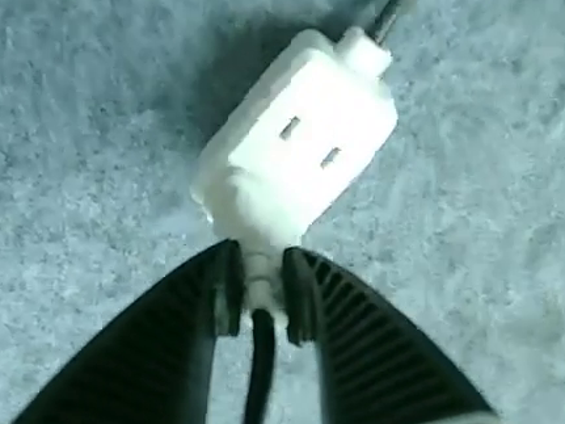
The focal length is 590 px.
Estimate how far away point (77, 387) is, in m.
0.083
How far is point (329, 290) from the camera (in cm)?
11.0
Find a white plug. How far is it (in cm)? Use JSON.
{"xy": [315, 117], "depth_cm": 12.3}
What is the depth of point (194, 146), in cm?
15.2
